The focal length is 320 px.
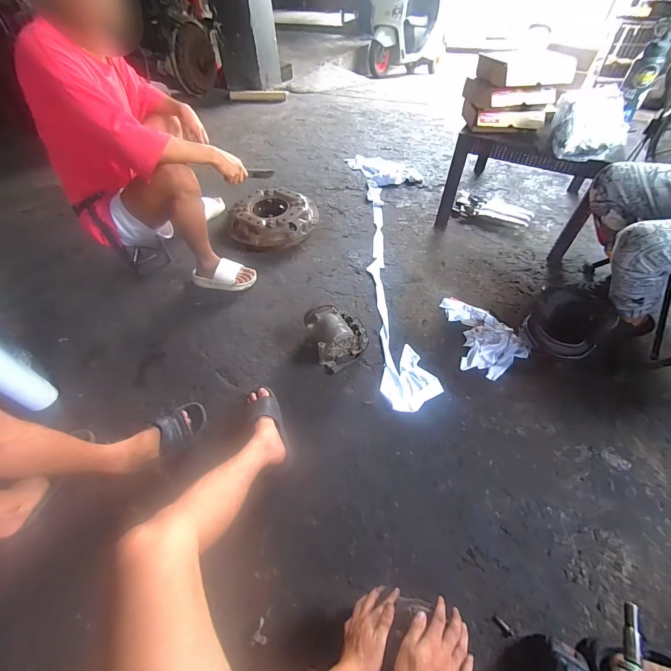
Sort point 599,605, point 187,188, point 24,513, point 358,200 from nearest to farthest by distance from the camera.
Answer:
point 599,605 → point 24,513 → point 187,188 → point 358,200

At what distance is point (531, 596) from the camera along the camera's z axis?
0.704 metres

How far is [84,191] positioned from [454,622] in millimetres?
1665

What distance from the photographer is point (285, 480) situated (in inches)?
33.22

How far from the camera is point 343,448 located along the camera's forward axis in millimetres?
914

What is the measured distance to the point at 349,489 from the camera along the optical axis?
84.5 cm

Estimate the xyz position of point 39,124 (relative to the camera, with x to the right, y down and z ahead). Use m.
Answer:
(-0.915, -0.652, 0.982)

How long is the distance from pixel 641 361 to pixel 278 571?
1270 mm

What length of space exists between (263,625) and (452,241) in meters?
1.570

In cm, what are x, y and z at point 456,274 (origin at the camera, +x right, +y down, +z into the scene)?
(53.8, -27.1, 141.6)

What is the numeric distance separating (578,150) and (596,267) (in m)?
0.515

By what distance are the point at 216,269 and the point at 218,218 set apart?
589 mm

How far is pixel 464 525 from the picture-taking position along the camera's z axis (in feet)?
2.592

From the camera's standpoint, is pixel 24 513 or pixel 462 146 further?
pixel 462 146

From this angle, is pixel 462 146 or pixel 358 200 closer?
pixel 462 146

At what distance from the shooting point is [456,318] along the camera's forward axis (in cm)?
123.1

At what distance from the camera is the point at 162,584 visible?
42.1 centimetres

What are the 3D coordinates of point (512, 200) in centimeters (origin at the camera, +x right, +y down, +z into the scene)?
(100.0, -76.6, 180.0)

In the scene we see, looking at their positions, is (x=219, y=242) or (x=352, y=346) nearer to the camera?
(x=352, y=346)

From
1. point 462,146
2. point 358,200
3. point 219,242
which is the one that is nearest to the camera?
point 462,146

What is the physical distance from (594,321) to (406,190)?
4.070ft

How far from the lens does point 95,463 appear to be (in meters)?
0.737

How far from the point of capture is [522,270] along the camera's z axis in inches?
55.51
